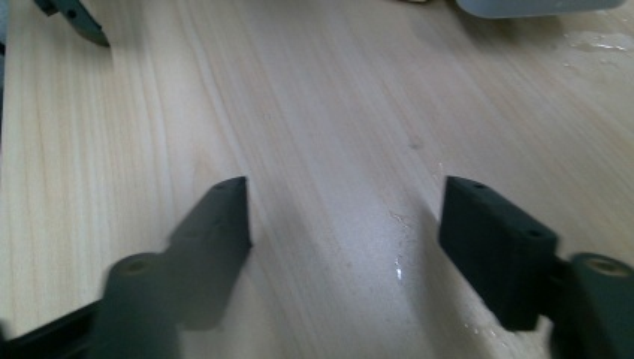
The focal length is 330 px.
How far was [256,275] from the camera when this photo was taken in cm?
10.4

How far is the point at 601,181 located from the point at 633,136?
27mm

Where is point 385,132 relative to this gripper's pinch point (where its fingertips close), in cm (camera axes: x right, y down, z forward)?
(1.8, -2.5, 1.5)

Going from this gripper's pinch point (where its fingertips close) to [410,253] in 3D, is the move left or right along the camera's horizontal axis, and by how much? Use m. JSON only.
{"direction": "right", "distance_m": 0.022}

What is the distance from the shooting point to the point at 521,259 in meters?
0.063

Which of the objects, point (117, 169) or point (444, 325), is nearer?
point (444, 325)

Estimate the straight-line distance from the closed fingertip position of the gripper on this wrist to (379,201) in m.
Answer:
0.014

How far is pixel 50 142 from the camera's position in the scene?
12.7cm

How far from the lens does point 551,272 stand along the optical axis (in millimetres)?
63

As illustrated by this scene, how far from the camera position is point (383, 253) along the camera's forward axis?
0.107 meters

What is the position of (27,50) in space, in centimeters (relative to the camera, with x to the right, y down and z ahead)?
(-13.4, -6.0, 15.0)

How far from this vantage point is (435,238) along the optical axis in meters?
0.109

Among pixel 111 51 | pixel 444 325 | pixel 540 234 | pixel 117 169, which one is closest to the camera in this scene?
pixel 540 234

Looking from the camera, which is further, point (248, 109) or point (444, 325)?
point (248, 109)

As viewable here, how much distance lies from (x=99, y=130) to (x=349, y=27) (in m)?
0.118

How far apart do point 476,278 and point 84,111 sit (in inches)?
6.10

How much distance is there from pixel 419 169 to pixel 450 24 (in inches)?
3.24

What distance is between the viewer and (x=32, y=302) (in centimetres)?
10.1

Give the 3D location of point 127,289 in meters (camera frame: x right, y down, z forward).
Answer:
(-0.032, 0.019, 0.055)

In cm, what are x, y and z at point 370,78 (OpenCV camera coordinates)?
(2.3, -4.3, 14.0)

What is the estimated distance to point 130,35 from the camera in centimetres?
15.4

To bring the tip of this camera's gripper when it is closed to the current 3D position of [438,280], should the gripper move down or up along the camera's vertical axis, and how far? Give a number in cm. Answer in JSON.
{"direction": "down", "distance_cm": 2.6}

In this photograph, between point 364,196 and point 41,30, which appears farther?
point 41,30

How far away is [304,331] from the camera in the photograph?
9.7cm

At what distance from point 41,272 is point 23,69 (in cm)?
9.8

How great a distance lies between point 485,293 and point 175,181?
4.10 inches

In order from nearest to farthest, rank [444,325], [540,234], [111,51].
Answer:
[540,234] → [444,325] → [111,51]
